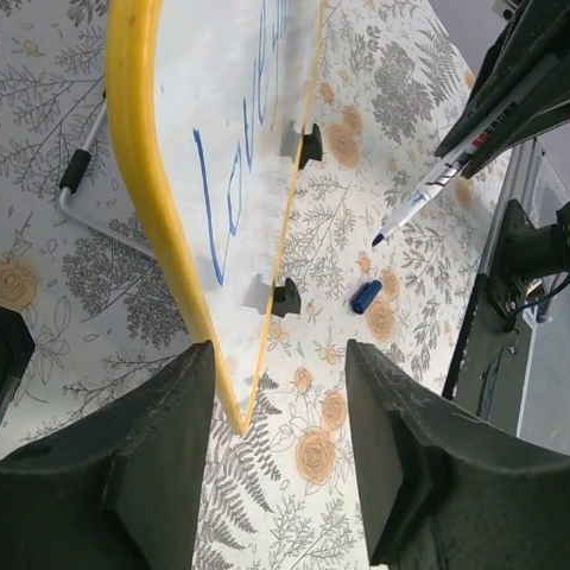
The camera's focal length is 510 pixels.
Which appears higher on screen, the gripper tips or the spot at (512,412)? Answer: the gripper tips
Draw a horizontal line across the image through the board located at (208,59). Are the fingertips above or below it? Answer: below
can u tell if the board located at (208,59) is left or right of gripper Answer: left
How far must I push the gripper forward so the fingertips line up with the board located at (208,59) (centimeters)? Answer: 3.9 cm
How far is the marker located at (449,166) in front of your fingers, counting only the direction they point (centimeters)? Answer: 11.7 cm
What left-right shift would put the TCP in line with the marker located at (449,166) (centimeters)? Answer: right: 7.7 cm
